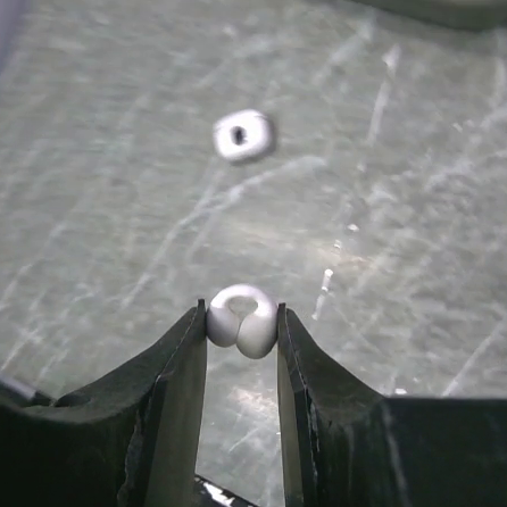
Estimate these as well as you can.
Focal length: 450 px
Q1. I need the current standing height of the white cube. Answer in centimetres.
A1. 2.5

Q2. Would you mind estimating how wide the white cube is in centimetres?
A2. 5.8

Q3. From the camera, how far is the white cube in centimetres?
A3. 43.3

